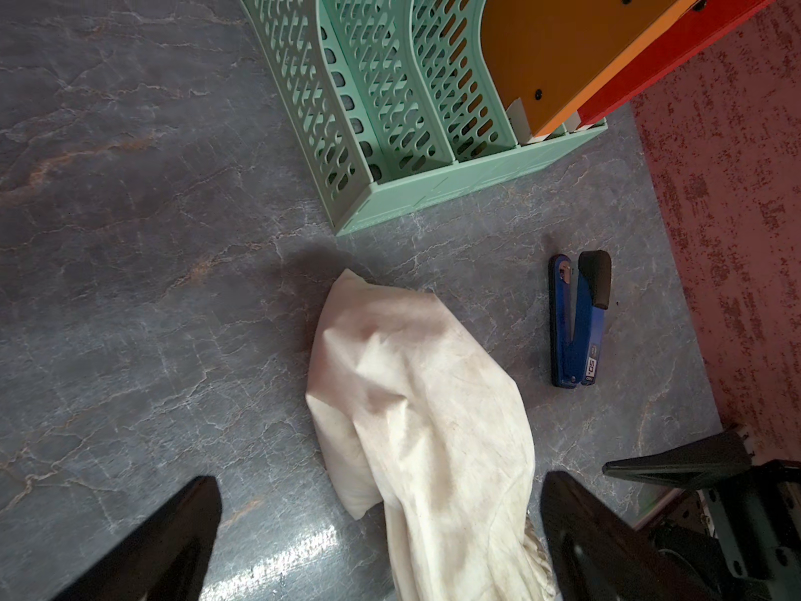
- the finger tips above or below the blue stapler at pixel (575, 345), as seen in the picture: below
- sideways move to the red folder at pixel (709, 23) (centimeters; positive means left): -24.5
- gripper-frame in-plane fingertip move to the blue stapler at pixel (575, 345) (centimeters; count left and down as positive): (-22.5, 13.2)
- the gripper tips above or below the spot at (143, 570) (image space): above
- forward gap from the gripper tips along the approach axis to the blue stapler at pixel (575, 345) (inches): 10.3
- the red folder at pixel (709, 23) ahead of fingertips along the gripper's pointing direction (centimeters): 24.7
